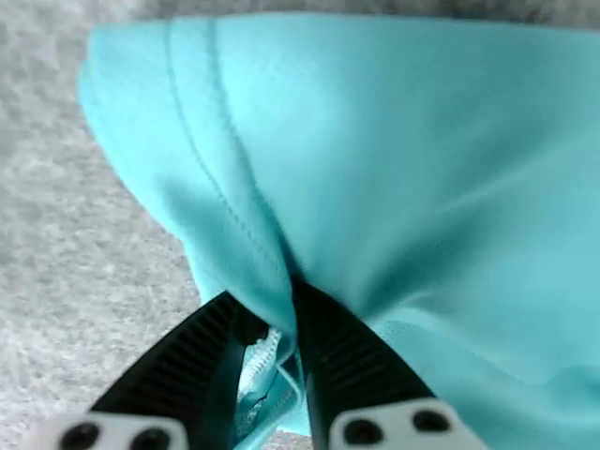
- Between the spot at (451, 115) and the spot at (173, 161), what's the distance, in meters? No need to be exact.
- Approximately 0.05 m
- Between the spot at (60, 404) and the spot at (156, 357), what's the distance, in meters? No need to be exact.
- Approximately 0.11 m
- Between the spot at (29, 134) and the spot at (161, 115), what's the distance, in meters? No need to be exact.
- Approximately 0.03 m
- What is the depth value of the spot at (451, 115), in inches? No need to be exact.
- Approximately 3 in
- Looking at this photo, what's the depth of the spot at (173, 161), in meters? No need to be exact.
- Approximately 0.08 m
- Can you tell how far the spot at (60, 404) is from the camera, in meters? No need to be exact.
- Approximately 0.17 m
